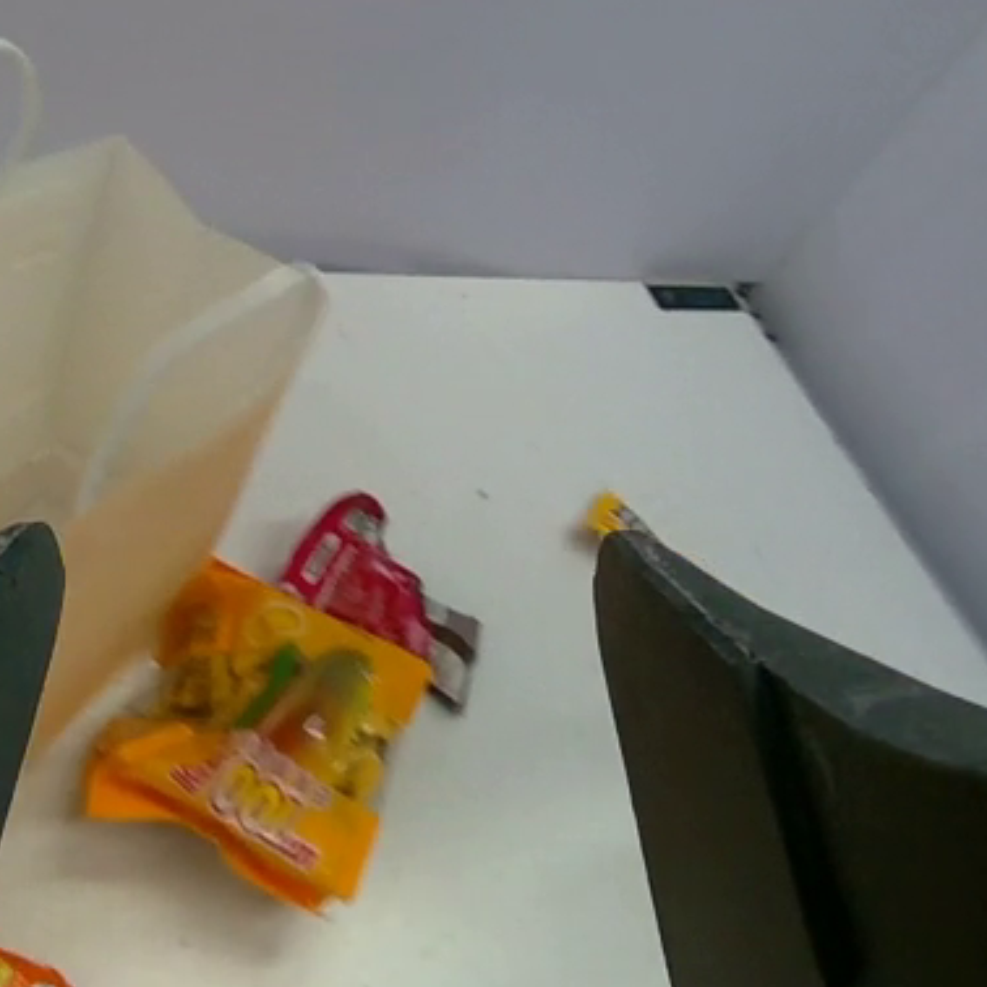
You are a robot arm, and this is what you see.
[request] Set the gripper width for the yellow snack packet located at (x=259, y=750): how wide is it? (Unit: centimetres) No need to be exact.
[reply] Roughly 12cm.
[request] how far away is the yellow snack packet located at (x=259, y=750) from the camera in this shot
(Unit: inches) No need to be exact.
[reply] Approximately 19in.
